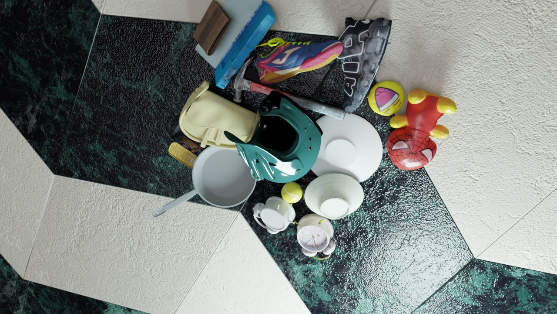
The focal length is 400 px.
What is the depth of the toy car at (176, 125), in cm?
125.6
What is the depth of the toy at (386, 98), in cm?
105.1
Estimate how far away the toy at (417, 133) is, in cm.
103.8
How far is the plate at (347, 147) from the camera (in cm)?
115.1
